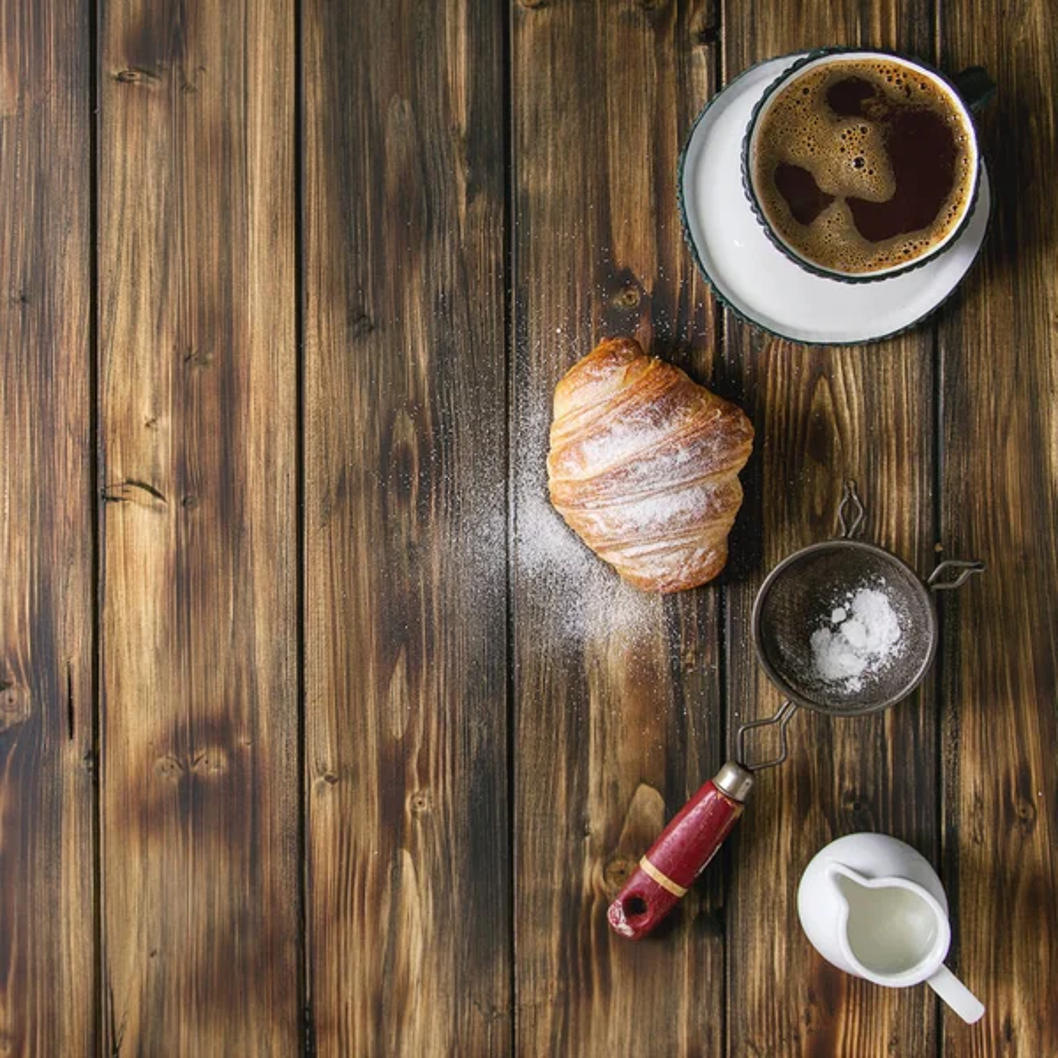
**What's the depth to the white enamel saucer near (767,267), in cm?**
It's about 79.0 centimetres away.

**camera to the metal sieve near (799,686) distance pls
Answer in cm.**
The depth is 79.4 centimetres.

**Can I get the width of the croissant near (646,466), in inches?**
Maybe 3.9 inches.

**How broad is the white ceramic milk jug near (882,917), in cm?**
It measures about 6.2 centimetres.

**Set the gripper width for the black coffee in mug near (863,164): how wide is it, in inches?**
That'd be about 3.7 inches.

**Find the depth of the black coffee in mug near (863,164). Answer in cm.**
75.4 centimetres.

